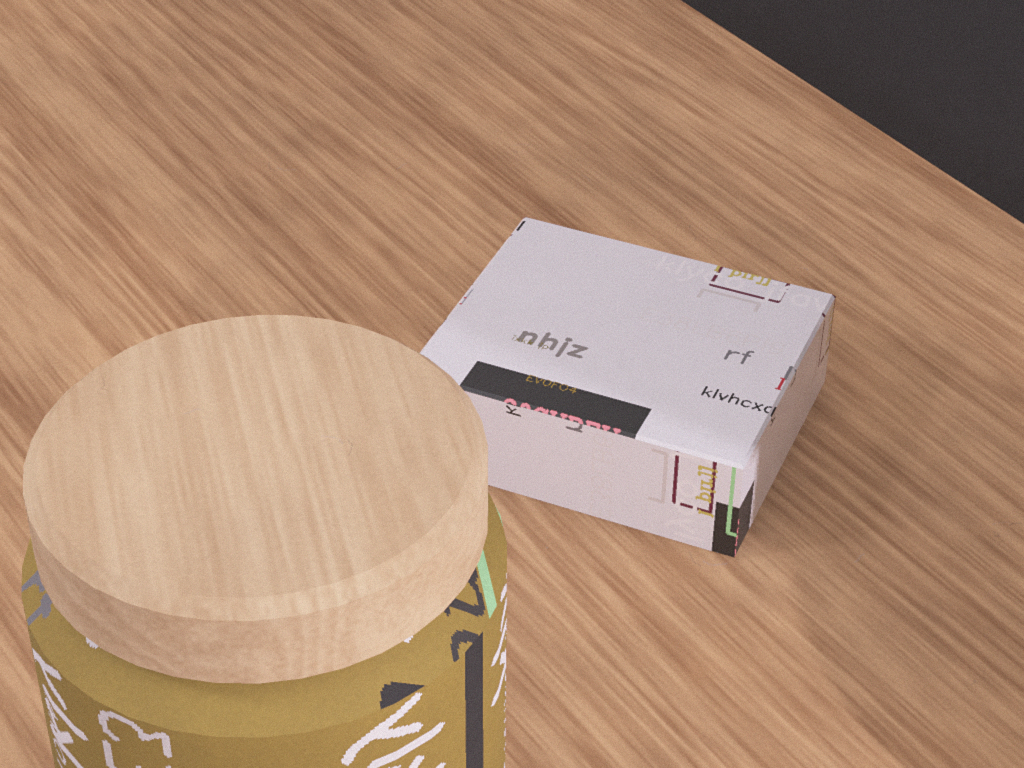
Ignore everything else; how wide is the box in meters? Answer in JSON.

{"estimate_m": 0.090}

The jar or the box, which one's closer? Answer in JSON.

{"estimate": "jar"}

